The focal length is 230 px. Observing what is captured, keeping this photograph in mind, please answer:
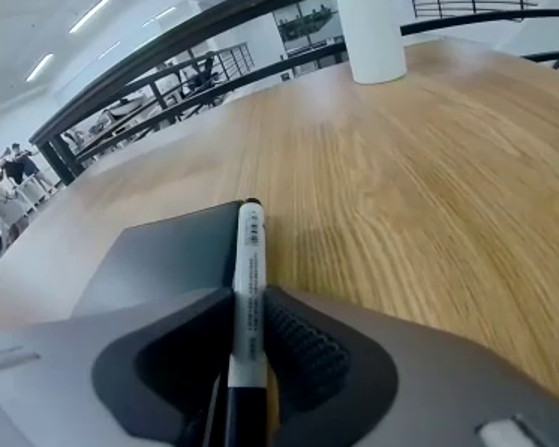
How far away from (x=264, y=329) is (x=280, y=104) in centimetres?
37.8

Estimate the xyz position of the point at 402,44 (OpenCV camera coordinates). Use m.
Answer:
(0.205, -0.269, 0.271)

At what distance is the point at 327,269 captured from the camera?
0.445 ft

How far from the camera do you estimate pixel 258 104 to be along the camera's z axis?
0.426 m

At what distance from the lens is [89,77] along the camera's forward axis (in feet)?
10.984

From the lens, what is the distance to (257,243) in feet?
0.415

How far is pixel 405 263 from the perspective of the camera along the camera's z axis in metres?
0.121

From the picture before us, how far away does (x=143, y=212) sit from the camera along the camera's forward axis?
0.260m

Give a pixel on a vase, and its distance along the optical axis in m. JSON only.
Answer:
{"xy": [366, 8], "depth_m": 0.232}

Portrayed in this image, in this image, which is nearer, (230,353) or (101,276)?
(230,353)

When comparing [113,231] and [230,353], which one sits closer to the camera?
[230,353]

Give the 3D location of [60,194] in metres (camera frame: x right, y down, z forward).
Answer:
(-0.709, -0.063, 0.543)

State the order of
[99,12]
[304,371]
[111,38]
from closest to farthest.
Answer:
[304,371], [99,12], [111,38]

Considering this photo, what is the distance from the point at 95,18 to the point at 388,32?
564.3cm

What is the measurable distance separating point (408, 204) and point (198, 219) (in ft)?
0.518

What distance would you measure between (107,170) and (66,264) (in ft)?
1.245

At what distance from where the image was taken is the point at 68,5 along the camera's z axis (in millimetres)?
1681

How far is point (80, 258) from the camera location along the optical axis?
0.755ft

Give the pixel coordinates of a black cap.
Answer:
(246, 437)
